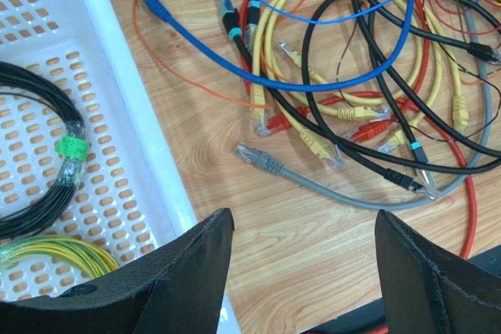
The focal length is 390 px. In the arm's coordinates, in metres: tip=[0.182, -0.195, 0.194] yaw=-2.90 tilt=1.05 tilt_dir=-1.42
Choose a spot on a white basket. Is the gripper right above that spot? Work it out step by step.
White basket: pixel (17, 10)
Spot straight below the gripper: (270, 229)
Offset right in the image ≈ -0.194 m
Offset up in the image ≈ 0.155 m
Image right, in the arm's axes = (cos(yaw), sin(yaw)) = (cos(-2.90), sin(-2.90)) = (-0.971, -0.239)
Image up, in the arm's axes = (-sin(yaw), cos(yaw)) = (0.239, -0.971)
Move = offset right · image right + offset up · image up = -0.194 · (-0.971, -0.239) + 0.155 · (0.239, -0.971) = (0.225, -0.104) m
New position = tip + move = (0.182, -0.195) + (0.225, -0.104) = (0.407, -0.299) m
Distance to move = √(0.225² + (-0.104)²) = 0.248 m
Lined up (within 0.02 m)? 0.248 ≥ 0.02, so no
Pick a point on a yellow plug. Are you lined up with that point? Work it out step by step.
Yellow plug: pixel (322, 150)
Spot straight below the gripper: (270, 229)
Offset right in the image ≈ 0.037 m
Offset up in the image ≈ 0.064 m
Image right, in the arm's axes = (cos(yaw), sin(yaw)) = (cos(-2.90), sin(-2.90)) = (-0.971, -0.239)
Image up, in the arm's axes = (-sin(yaw), cos(yaw)) = (0.239, -0.971)
Move = offset right · image right + offset up · image up = 0.037 · (-0.971, -0.239) + 0.064 · (0.239, -0.971) = (-0.021, -0.071) m
New position = tip + move = (0.182, -0.195) + (-0.021, -0.071) = (0.161, -0.266) m
Distance to move = √((-0.021)² + (-0.071)²) = 0.074 m
Lined up (within 0.02 m)? 0.074 ≥ 0.02, so no
